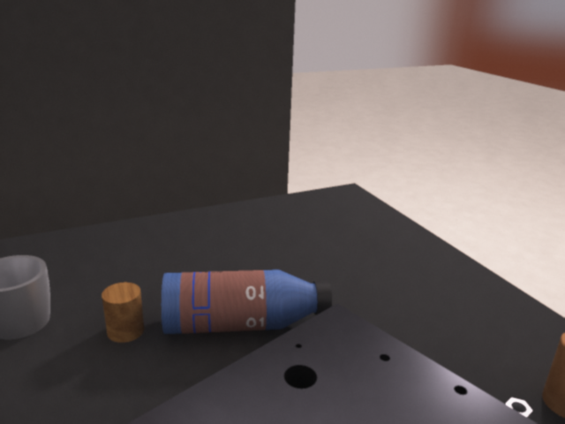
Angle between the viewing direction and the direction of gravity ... 65 degrees
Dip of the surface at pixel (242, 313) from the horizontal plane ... 78 degrees
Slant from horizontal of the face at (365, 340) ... 0 degrees
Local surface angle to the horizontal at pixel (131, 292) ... 0 degrees
